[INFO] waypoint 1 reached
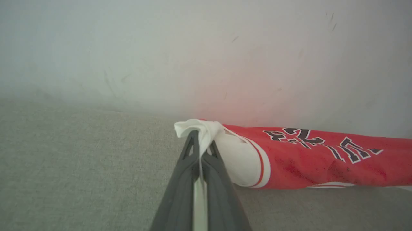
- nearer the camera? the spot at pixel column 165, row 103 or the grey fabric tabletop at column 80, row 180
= grey fabric tabletop at column 80, row 180
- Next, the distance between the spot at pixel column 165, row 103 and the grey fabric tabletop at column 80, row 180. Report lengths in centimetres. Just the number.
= 23.9
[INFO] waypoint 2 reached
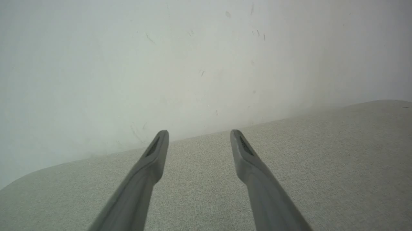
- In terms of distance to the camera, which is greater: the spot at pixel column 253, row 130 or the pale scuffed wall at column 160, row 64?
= pale scuffed wall at column 160, row 64
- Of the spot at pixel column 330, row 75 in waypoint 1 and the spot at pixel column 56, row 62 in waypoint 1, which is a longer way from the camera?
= spot at pixel column 330, row 75 in waypoint 1
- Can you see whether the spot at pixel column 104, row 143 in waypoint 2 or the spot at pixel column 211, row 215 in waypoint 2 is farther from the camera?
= spot at pixel column 104, row 143 in waypoint 2
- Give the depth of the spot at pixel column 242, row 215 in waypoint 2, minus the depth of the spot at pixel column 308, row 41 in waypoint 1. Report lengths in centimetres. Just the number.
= -11.1
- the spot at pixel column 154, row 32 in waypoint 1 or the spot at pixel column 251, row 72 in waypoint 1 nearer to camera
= spot at pixel column 154, row 32 in waypoint 1
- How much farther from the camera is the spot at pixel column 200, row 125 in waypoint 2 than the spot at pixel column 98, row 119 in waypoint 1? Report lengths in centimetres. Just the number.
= 27.1
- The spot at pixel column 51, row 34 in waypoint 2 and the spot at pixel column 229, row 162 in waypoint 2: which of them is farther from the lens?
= spot at pixel column 51, row 34 in waypoint 2
